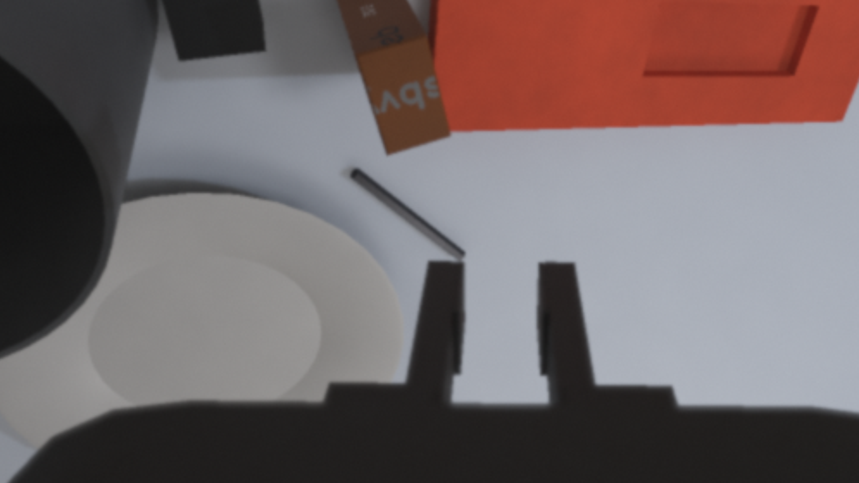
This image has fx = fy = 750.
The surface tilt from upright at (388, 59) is 90°.
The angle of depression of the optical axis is 52°.
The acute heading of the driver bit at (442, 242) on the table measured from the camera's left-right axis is 47°.
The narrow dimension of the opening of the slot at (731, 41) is 3.4 cm.
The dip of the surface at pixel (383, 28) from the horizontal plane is 90°.
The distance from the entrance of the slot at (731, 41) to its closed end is 0.6 cm.
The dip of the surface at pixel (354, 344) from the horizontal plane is 15°.
